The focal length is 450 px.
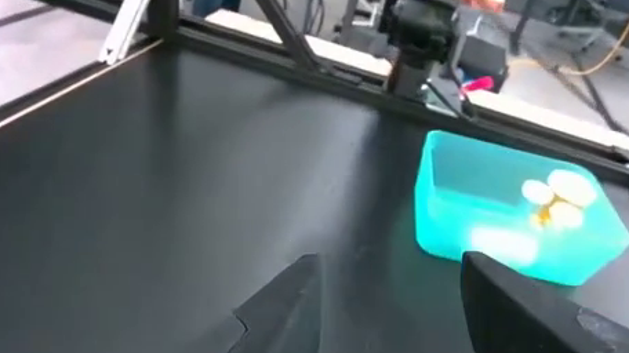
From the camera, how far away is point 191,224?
0.391m

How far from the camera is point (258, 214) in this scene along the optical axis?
16.29 inches

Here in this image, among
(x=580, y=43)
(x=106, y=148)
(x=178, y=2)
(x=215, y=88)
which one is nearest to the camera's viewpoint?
(x=106, y=148)

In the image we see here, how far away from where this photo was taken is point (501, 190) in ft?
1.548

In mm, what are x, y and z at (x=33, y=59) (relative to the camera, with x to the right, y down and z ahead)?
(-1313, -545, 2281)

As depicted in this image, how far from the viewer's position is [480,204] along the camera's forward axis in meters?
0.482

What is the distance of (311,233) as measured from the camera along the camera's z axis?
404mm

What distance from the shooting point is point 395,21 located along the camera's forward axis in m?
0.566

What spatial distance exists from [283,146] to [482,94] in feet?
1.181

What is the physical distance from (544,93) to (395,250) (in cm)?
307.3

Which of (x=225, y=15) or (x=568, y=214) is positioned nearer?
(x=568, y=214)

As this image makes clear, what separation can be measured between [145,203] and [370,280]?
204 mm

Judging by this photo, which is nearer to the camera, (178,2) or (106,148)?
(106,148)

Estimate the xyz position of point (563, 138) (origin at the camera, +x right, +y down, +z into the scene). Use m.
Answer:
(0.363, -0.056, 0.627)

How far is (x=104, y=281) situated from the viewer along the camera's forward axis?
13.03 inches

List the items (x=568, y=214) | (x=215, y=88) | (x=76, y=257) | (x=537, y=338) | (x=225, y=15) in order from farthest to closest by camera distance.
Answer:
1. (x=225, y=15)
2. (x=215, y=88)
3. (x=568, y=214)
4. (x=76, y=257)
5. (x=537, y=338)

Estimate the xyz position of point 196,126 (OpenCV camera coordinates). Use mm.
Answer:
(-127, -55, 514)

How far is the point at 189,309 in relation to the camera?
323 mm

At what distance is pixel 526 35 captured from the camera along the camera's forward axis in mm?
3847

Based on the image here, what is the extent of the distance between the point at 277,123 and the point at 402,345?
313 mm

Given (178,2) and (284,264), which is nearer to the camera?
(284,264)

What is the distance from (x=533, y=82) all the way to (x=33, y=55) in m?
3.021

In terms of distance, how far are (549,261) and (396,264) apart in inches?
5.45
